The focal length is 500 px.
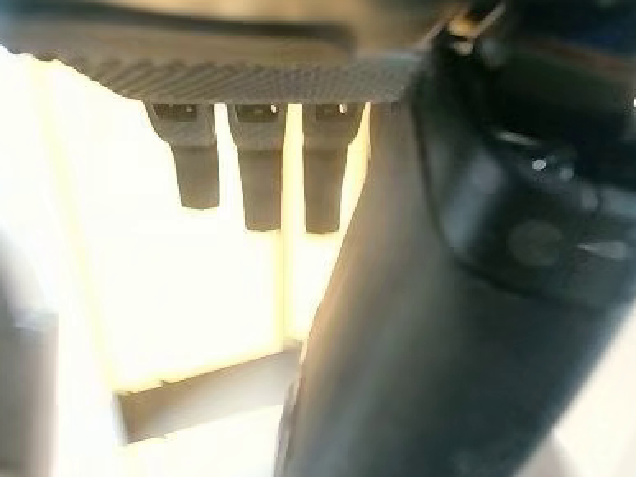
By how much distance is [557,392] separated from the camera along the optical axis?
0.067 meters

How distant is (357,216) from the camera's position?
0.070m

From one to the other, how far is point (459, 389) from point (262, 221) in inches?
3.86

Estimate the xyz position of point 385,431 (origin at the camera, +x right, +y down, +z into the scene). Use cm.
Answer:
(1.0, 2.9, 7.5)

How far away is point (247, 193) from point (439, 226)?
9.6cm

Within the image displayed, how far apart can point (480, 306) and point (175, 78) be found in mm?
52

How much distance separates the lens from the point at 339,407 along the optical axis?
0.077 metres

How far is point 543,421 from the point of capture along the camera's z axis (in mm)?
70

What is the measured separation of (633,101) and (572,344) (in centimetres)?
2.9

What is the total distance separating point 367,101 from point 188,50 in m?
0.031

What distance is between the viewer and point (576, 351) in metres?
0.063

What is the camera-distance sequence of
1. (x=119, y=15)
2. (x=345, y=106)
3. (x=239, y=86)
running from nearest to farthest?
(x=119, y=15) < (x=239, y=86) < (x=345, y=106)

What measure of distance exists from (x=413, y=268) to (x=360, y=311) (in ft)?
0.038

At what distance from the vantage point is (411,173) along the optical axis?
6.0 cm

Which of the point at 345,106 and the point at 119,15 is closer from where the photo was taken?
the point at 119,15

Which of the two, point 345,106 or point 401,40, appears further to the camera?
point 345,106

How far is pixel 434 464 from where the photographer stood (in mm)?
77

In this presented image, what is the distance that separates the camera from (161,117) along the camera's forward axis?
0.105 m

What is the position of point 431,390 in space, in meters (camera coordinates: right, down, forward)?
(0.016, 0.021, 0.069)

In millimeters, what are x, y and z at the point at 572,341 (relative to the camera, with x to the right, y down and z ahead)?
(31, 13, 62)

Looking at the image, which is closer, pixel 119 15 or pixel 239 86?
pixel 119 15

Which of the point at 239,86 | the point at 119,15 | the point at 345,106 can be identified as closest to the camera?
the point at 119,15

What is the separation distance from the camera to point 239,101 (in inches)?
3.24
